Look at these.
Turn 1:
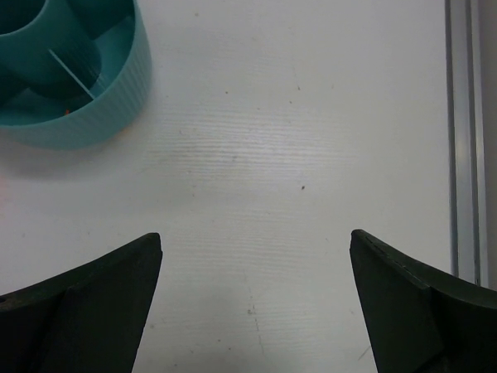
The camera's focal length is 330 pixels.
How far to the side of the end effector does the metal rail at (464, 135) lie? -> Right: 9.4 inches.
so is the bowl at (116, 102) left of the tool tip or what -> Yes.
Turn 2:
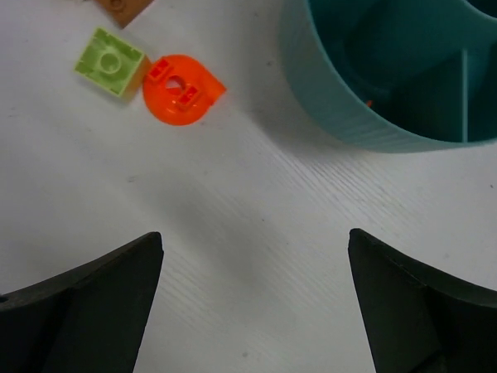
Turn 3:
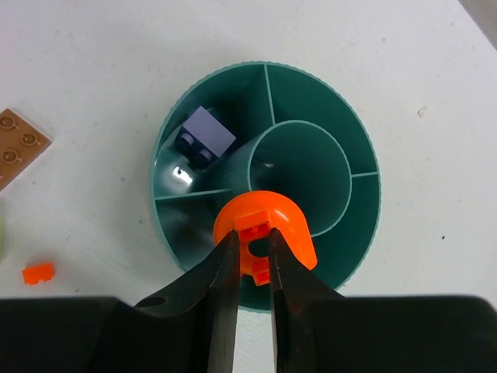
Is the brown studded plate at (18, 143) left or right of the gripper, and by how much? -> Left: 6.2 inches.
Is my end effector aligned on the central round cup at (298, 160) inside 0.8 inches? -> No.
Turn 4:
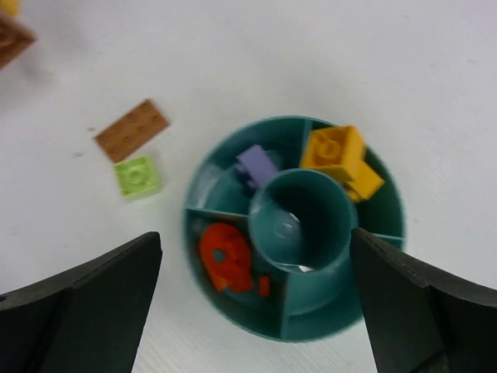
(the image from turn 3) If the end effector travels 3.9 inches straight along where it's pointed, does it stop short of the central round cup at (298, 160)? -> No.
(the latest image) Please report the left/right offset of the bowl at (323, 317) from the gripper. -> Right: 1.8 inches.
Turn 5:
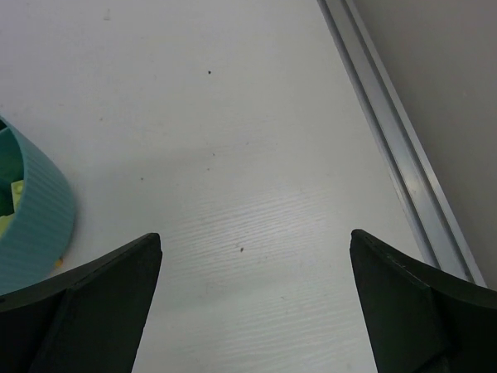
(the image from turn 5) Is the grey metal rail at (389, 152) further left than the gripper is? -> No.
